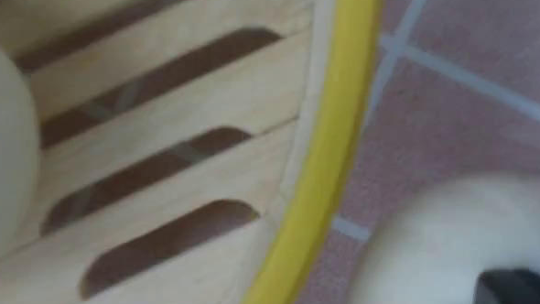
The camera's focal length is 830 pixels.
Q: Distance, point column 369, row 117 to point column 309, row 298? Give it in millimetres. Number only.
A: 40
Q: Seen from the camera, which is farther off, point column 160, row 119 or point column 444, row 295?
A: point column 160, row 119
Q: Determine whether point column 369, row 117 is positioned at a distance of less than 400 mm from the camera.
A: Yes.
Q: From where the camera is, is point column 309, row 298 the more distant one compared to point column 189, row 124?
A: Yes.
